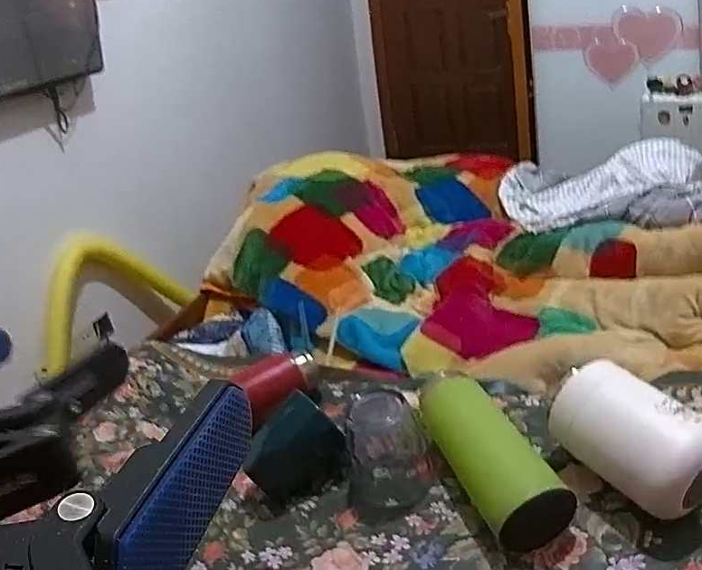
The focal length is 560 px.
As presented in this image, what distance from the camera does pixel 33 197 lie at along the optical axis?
132.0 cm

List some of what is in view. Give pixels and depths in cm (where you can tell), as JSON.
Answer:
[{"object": "red bottle", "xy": [271, 378], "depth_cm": 57.0}, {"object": "dark green cup", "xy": [300, 444], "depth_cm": 46.3}, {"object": "yellow padded rail", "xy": [64, 293], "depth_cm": 138.5}, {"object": "lime green tumbler", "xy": [498, 462], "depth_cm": 38.9}, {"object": "white tumbler", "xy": [633, 449], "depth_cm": 34.8}, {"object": "clear glass", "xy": [389, 449]}]

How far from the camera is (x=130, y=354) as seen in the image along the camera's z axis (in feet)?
2.888

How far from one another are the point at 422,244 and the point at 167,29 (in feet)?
4.110

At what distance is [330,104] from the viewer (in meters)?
2.783

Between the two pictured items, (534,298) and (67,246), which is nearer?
(534,298)

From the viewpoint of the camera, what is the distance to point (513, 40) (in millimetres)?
2016

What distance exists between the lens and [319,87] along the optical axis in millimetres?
2660

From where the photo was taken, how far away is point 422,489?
450 mm

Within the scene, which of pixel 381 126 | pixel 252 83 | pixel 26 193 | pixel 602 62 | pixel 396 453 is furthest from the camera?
pixel 381 126

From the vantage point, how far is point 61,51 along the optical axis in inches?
49.30

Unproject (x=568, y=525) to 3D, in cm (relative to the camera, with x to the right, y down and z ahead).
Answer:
(15.3, 18.5, 37.0)

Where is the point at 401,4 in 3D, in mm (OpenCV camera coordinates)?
(219, -1503, 2754)

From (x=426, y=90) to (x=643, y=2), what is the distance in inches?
53.82

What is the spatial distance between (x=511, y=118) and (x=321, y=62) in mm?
1035

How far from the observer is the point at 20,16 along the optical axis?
111.5 centimetres

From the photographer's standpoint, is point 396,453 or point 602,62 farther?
point 602,62

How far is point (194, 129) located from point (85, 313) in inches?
30.32
